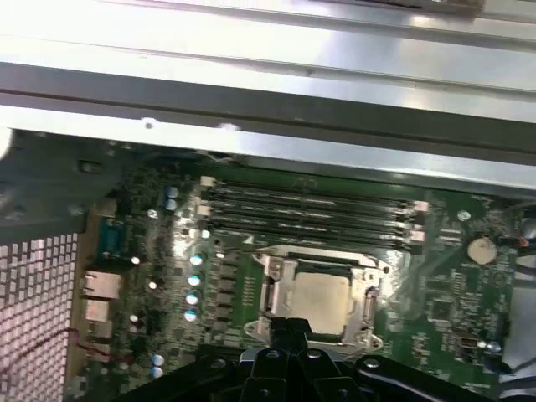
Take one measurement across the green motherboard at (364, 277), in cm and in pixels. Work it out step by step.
Physical span ≈ 28.8 cm
Endpoints: (122, 276), (512, 279)
Span in pixels = sqrt((512 - 122)^2 + (279 - 276)^2) = 390 px
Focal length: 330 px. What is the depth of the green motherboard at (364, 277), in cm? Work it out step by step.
Distance from the camera = focal length * physical span / span in pixels = 330 * 28.8 / 390 = 24.4 cm
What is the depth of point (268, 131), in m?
0.096
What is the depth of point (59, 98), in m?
0.097
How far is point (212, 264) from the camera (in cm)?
25.0
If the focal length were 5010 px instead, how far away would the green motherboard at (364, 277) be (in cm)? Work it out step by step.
Distance from the camera = focal length * physical span / span in pixels = 5010 * 28.8 / 390 = 370.0 cm
